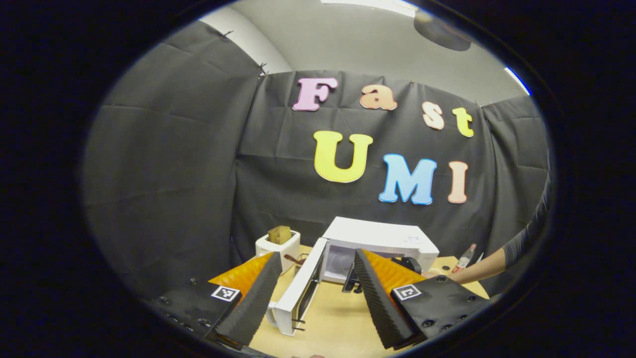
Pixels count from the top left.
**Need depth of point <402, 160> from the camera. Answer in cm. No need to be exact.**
about 84 centimeters

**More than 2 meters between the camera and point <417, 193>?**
no

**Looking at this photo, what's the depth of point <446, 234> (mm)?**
about 748 millimeters

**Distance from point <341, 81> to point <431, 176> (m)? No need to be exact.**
about 0.97 meters

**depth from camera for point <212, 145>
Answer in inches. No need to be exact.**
about 29 inches

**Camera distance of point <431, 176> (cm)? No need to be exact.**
about 80 centimeters

